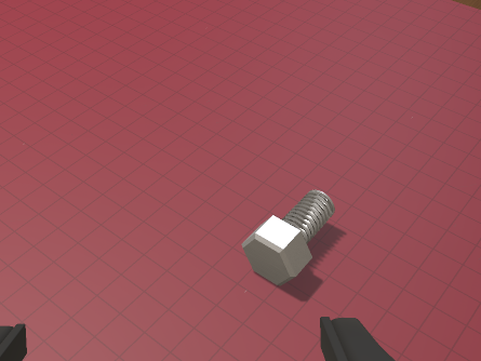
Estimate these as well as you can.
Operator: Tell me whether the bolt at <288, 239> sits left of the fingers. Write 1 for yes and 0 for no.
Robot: 0
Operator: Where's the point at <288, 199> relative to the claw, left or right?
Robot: right
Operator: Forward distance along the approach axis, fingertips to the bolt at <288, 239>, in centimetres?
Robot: 19.6 cm
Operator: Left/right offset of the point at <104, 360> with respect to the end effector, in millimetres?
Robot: left: 47 mm
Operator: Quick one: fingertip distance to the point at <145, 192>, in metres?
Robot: 0.272 m
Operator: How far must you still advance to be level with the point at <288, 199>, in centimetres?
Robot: 26.3 cm
